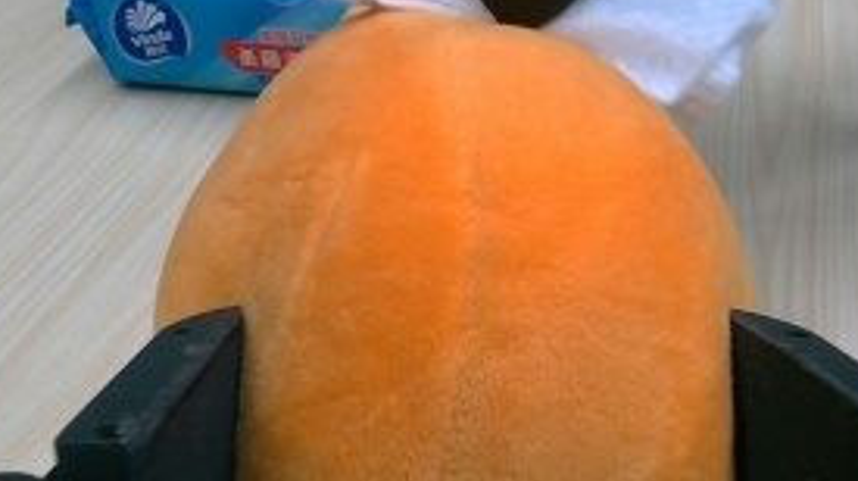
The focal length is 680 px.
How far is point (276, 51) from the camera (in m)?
0.272
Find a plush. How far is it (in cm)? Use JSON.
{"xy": [457, 223], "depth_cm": 7.7}
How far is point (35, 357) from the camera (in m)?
0.211
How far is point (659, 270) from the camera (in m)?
0.081
